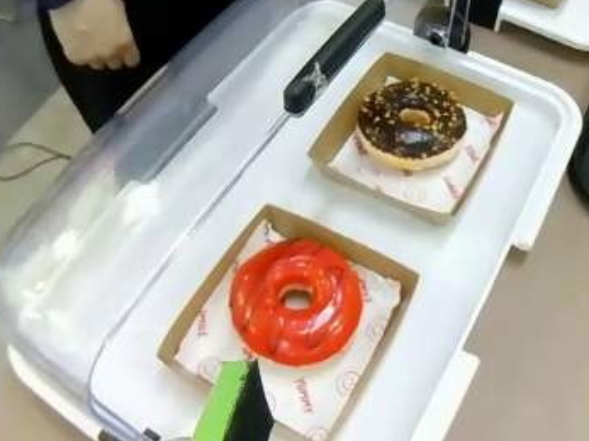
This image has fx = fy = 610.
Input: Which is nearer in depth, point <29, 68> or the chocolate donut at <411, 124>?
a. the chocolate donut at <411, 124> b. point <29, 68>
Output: a
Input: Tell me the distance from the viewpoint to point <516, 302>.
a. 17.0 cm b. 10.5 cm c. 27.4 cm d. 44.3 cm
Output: d
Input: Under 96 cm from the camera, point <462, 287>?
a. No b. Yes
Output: b
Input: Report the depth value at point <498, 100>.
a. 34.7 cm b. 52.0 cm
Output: b
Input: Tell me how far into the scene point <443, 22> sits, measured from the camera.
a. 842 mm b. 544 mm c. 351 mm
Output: b
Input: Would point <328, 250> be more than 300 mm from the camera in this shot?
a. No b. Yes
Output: b
